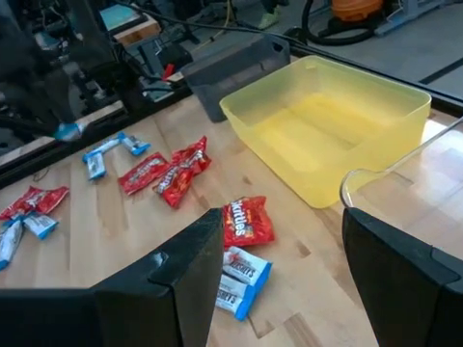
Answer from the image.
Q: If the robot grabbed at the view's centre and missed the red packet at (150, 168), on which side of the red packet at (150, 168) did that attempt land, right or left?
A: Right.
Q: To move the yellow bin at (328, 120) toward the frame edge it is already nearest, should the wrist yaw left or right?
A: Left.
